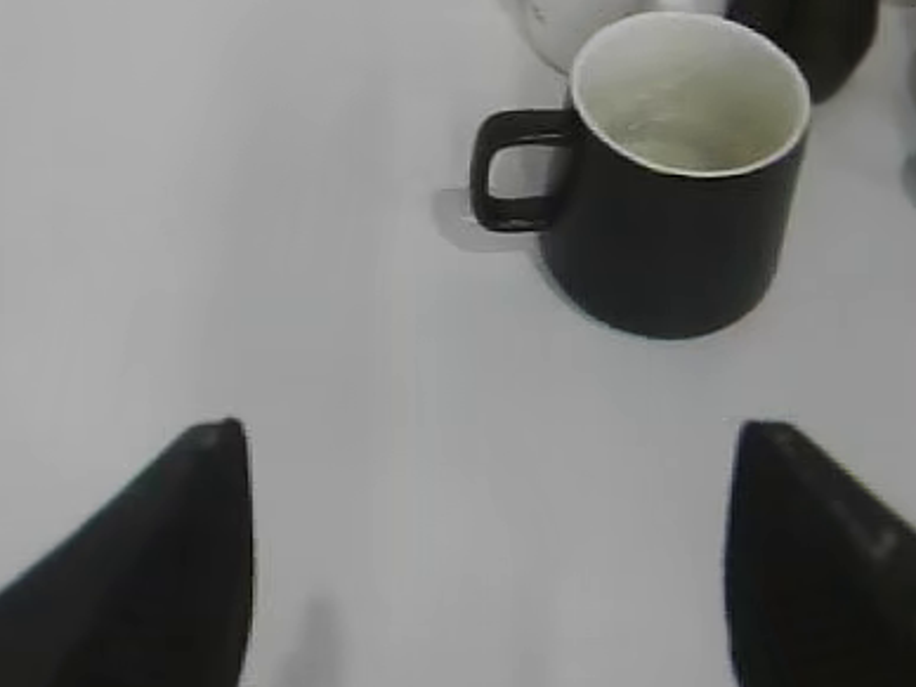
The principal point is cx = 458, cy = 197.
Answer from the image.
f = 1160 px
Operator: Using a camera-centered coordinate system with x right, y down, z forward, where is the cup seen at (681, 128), in m?
Robot: (0.085, -0.026, 0.442)
